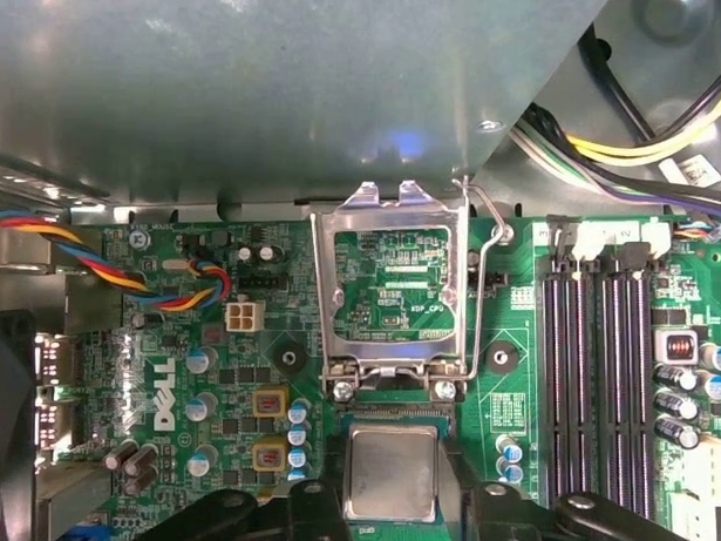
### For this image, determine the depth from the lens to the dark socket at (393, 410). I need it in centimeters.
16.0

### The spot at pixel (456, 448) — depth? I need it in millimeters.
147

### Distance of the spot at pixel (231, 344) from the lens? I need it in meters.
0.167

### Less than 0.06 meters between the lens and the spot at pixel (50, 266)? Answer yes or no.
No

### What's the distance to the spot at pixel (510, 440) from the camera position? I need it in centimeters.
15.9

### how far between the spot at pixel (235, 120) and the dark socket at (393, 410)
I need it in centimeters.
11.0

